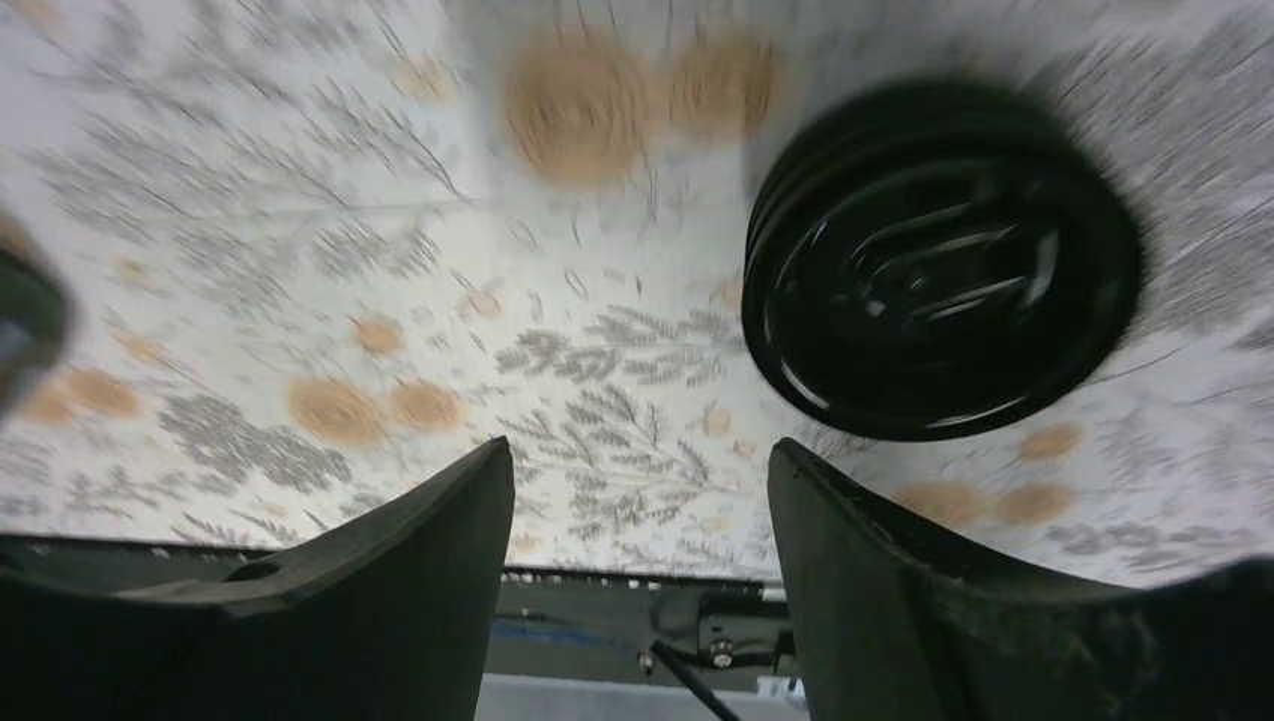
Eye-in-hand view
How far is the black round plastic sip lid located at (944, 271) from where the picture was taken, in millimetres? The black round plastic sip lid located at (944, 271) appears at a camera distance of 166 millimetres.
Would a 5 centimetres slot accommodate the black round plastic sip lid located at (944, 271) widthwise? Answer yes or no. no
